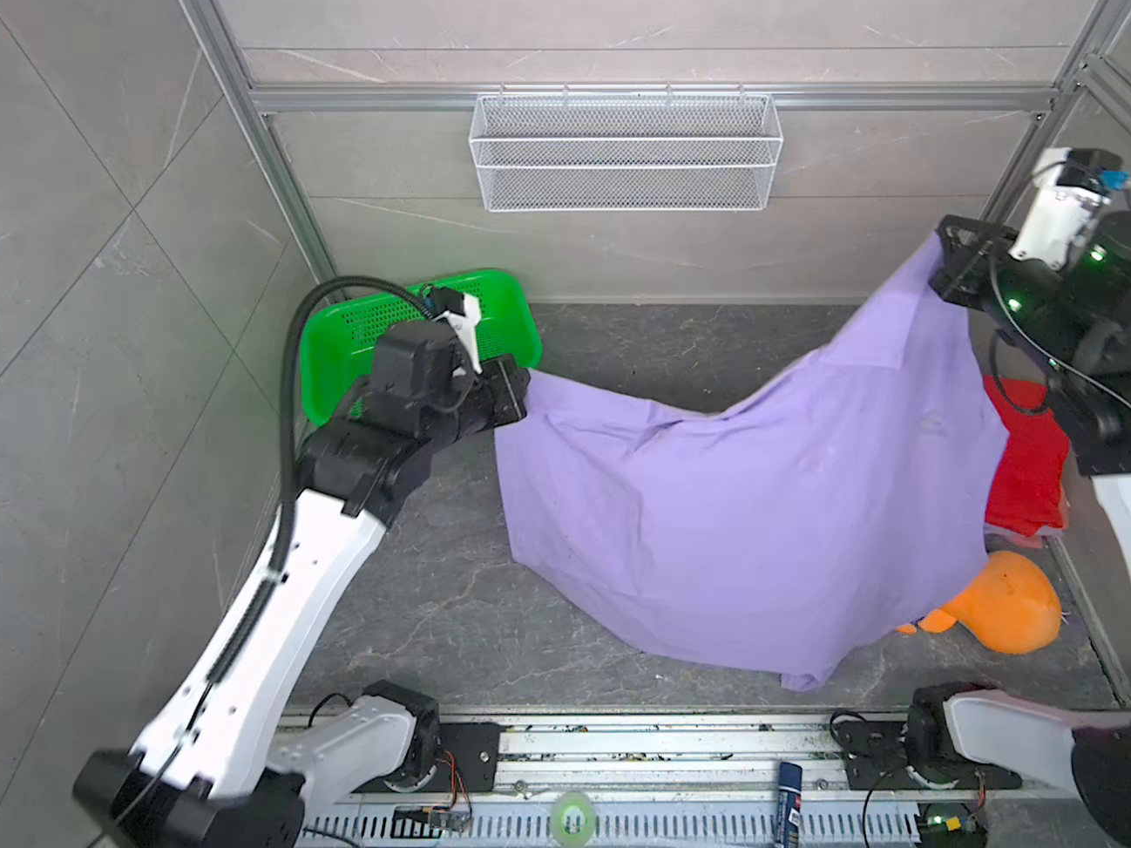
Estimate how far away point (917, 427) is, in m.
0.692
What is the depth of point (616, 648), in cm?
83.4
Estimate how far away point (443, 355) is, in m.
0.525
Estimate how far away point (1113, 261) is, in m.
0.409
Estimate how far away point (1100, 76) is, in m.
0.855
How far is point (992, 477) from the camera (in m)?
0.686
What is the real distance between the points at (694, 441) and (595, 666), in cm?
34.9
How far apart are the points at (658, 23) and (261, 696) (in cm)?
86.2
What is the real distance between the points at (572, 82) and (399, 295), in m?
0.508
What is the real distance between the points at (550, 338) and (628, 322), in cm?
15.1
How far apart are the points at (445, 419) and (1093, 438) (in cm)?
48.3
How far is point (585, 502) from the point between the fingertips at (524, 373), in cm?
16.7
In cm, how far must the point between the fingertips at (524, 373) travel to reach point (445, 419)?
17.1
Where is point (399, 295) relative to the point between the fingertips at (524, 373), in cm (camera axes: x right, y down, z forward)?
-9.4, -7.4, -14.1
